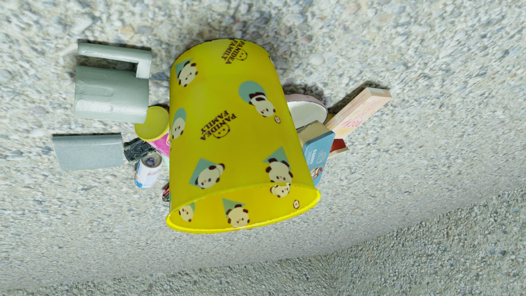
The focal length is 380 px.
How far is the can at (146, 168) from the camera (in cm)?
91.5
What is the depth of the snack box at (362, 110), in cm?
83.6
